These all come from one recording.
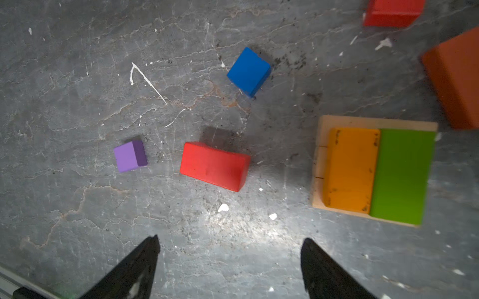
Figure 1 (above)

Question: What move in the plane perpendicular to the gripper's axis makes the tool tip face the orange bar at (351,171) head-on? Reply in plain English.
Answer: Aiming the tool tip at the orange bar at (351,171) without moving forward requires 9.1 cm right and 1.9 cm up.

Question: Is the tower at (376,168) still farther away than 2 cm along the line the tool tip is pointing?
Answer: Yep

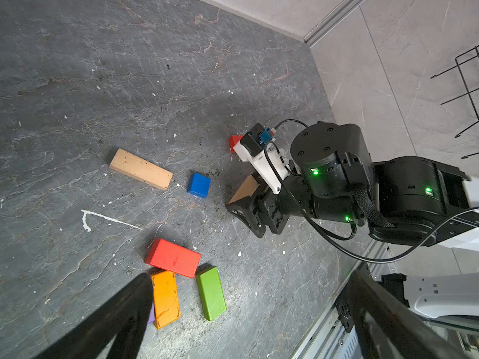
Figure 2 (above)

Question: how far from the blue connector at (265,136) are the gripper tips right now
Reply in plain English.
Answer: The Euclidean distance from the gripper fingertips to the blue connector at (265,136) is 21.9 cm.

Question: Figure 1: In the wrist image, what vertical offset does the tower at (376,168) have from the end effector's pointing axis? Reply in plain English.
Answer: To line the gripper up with the tower at (376,168) in its own frame, it must move 2.4 cm up.

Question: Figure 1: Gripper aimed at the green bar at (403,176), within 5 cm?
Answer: Nope

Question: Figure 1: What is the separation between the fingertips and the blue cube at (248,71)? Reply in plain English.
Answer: The distance separating the blue cube at (248,71) from the fingertips is 13.3 cm.

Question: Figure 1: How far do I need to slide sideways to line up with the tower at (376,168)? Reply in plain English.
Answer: The sideways correction needed to align the end effector with the tower at (376,168) is 10.6 cm right.

